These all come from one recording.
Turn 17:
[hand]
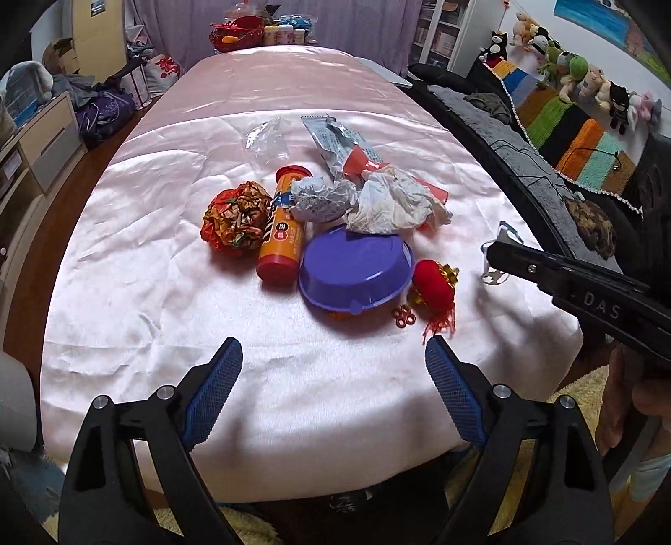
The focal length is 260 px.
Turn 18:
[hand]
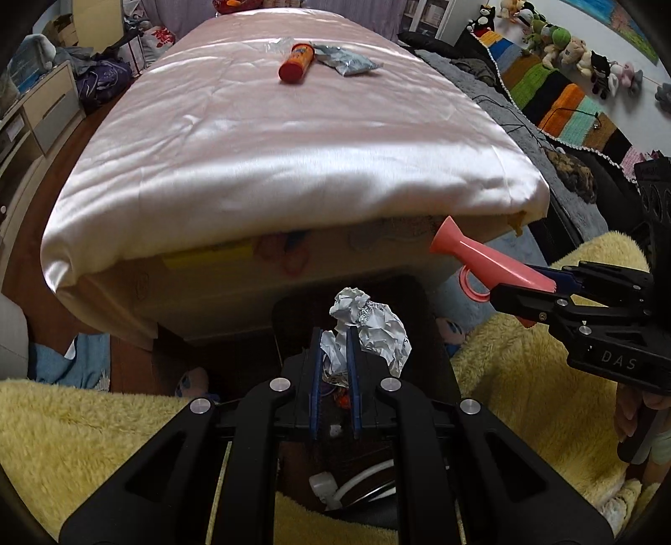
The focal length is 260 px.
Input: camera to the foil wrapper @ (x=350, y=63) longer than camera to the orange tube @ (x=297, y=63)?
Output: Yes.
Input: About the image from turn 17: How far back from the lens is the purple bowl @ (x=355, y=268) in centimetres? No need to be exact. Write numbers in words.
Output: Fifteen centimetres.
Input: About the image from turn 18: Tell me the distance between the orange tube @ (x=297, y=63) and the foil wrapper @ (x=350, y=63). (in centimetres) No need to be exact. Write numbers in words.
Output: Nine centimetres.
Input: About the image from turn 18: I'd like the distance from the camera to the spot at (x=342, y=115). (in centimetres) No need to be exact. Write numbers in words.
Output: Twenty centimetres.
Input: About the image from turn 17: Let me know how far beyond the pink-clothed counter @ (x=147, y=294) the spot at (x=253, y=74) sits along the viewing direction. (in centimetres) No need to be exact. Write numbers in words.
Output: Twenty-eight centimetres.
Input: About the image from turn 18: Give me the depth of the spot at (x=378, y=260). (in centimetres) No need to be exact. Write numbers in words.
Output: Thirty-two centimetres.
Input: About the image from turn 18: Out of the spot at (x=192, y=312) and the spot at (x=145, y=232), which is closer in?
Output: The spot at (x=145, y=232).
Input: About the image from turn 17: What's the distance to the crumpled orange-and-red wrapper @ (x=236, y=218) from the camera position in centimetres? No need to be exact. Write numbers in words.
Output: Fifteen centimetres.
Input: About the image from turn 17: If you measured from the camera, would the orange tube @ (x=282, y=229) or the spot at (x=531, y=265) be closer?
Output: The spot at (x=531, y=265).
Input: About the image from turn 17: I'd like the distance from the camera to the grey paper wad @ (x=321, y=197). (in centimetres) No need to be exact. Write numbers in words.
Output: Sixteen centimetres.
